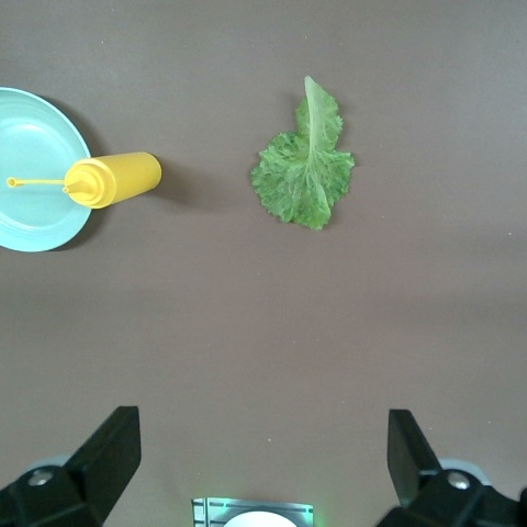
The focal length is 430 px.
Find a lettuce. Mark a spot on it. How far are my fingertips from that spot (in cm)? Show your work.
Where the fingertips would meet: at (267, 420), depth ≈ 16.4 cm
Lettuce: at (304, 176), depth ≈ 51.2 cm
Forward = object depth − fingertip depth = 51.2 − 16.4 = 34.8 cm
Right of the fingertips ≈ 2.1 cm
Down from the fingertips ≈ -16.7 cm
Straight-line distance = √(forward² + right² + down²) = √(34.8² + 2.1² + (-16.7)²) = 38.7 cm
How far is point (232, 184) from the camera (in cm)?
53.6
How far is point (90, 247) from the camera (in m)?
0.570
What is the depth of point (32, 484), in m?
0.103
